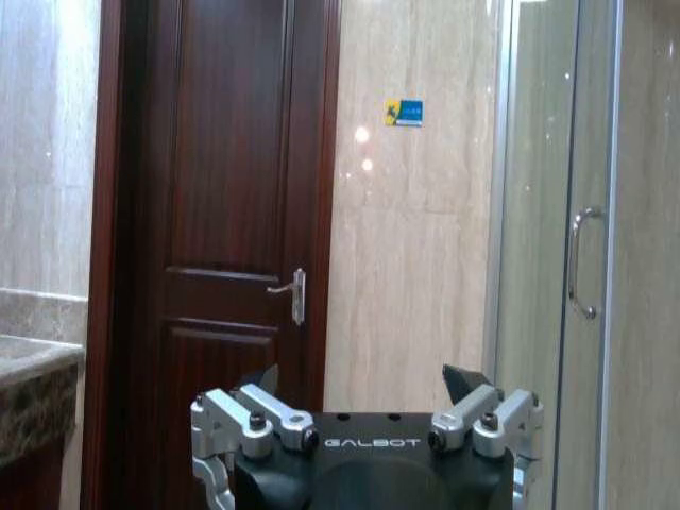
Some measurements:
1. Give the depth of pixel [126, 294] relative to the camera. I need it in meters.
About 1.172 meters
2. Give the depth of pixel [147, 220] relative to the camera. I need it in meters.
About 1.201 meters
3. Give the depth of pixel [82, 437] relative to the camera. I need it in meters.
About 1.093 meters
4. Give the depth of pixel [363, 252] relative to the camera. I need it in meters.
About 1.067 meters
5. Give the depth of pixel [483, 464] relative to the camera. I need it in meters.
About 0.121 meters
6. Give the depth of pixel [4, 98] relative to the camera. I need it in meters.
About 1.157 meters
